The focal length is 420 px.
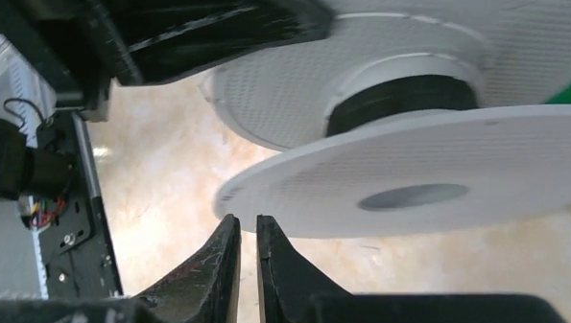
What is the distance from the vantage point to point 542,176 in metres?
0.183

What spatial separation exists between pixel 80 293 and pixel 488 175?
1.603 feet

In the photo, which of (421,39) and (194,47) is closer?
(194,47)

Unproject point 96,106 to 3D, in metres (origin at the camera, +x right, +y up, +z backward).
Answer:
(-0.068, 0.020, -0.146)

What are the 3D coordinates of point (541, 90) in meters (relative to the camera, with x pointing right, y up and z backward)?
(0.140, 0.039, -0.234)

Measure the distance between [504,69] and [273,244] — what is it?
0.542 ft

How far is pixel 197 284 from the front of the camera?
0.273ft

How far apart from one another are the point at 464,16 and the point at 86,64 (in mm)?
146

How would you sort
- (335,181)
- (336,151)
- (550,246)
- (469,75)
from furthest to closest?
(550,246) → (469,75) → (335,181) → (336,151)

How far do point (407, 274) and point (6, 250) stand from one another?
1.815 ft

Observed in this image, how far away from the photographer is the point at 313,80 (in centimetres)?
20.6

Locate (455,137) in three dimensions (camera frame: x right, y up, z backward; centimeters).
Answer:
(5.6, 0.8, -14.1)

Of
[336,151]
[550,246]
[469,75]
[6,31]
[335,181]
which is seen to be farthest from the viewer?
[550,246]

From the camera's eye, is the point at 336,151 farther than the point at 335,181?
No

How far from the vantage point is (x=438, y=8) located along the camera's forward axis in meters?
0.166

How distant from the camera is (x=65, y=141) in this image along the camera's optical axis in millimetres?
549

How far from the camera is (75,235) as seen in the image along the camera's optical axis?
0.508 meters

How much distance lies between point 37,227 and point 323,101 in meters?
0.498

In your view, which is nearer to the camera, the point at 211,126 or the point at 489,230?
the point at 489,230

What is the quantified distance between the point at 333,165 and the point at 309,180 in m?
0.017

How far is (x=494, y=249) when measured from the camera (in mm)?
318

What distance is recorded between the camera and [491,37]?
0.186 m

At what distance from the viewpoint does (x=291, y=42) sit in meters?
0.167
